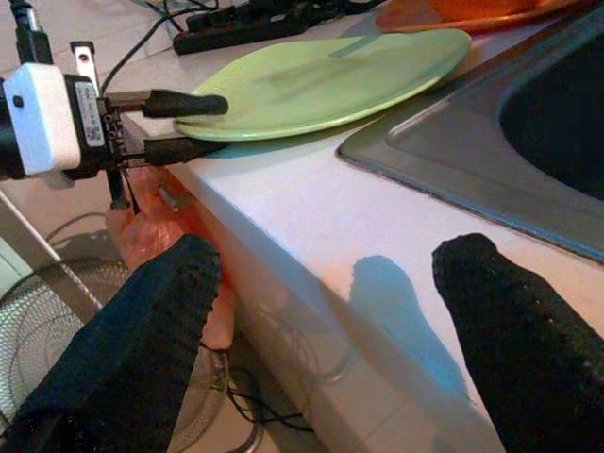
* **the surface at (411, 307) depth:** 13.1cm.
* **the surface at (375, 58) observed depth:** 32.6cm.
* **the surface at (310, 27) depth from viewpoint:** 54.5cm.
* **range to the surface at (282, 131):** 23.6cm.
* **the surface at (361, 58) distance to camera:** 34.2cm.
* **depth reading for the surface at (392, 334):** 12.5cm.
* **the surface at (288, 126) depth (from camera):** 24.0cm.
* **3D distance between the surface at (392, 334) and the surface at (310, 27):** 52.8cm.
